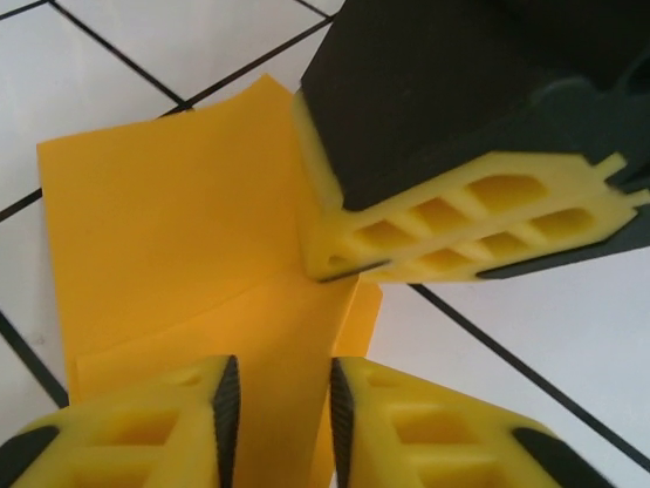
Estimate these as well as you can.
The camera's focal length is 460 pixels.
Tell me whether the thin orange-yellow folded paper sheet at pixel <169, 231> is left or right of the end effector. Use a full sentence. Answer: Measured against the claw, the thin orange-yellow folded paper sheet at pixel <169, 231> lies left.
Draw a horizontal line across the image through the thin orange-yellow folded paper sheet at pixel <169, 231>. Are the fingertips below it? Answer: Yes.
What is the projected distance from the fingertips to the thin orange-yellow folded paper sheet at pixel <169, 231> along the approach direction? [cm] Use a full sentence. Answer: In the gripper's forward direction, the gap from the tips to the thin orange-yellow folded paper sheet at pixel <169, 231> measures 6.5 centimeters.
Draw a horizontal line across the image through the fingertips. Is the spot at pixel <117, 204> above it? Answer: Yes.
